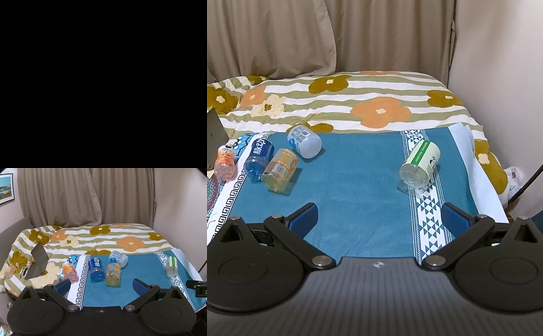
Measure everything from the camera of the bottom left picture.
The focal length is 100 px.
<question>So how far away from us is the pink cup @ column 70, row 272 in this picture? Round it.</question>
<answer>37 cm</answer>
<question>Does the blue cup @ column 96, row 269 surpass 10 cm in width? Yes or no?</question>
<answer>No</answer>
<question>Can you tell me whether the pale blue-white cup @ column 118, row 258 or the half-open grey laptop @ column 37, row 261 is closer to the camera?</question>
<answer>The pale blue-white cup</answer>
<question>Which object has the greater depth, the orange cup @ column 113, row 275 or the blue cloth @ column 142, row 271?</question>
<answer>The blue cloth</answer>
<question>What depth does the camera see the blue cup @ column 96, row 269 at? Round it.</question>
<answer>37 cm</answer>
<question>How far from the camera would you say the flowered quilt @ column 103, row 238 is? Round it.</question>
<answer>105 cm</answer>
